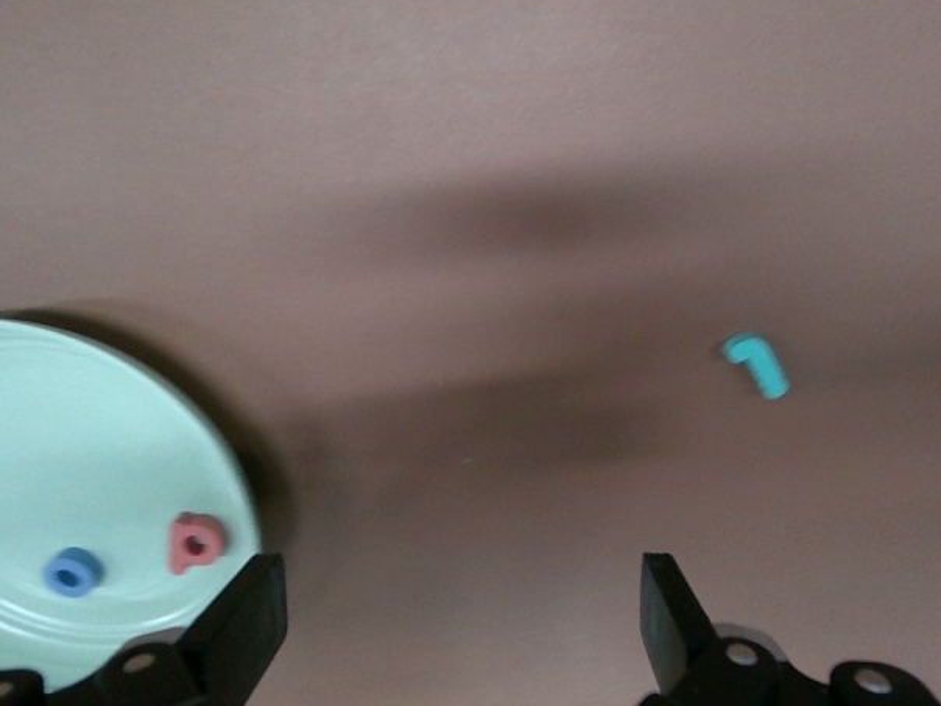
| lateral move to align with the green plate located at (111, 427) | 6.7 inches to the left |
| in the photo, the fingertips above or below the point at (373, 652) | above |
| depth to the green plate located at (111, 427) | 10.9 inches |
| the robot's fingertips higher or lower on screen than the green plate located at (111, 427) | lower |
